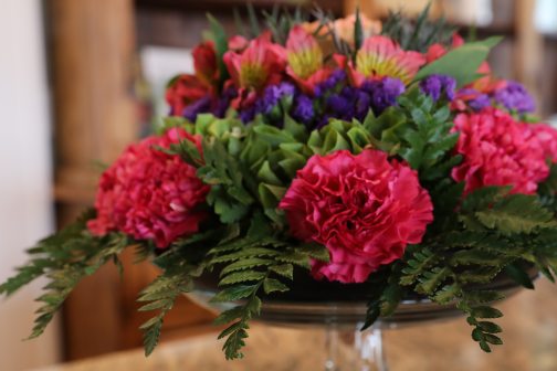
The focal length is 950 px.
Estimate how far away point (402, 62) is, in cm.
46.4
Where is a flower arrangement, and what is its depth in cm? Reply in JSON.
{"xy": [346, 183], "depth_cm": 41.2}
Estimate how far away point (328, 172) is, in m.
0.415
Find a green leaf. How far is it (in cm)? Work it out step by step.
Location: (460, 62)
Edges: (416, 81), (501, 39)
Apparent size = √((501 − 416)² + (81 − 39)²) = 95 px
Physical size ≈ 4.8 cm
Distance from the camera = focal length × physical size / apparent size = 950 × 4.8 / 95 = 48.0 cm
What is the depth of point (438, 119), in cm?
43.7
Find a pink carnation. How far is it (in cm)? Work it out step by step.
Location: (357, 211)
Edges: (280, 208), (431, 212)
Apparent size = √((431 − 280)² + (212 − 208)²) = 151 px
Physical size ≈ 6.6 cm
Distance from the camera = focal length × physical size / apparent size = 950 × 6.6 / 151 = 41.5 cm
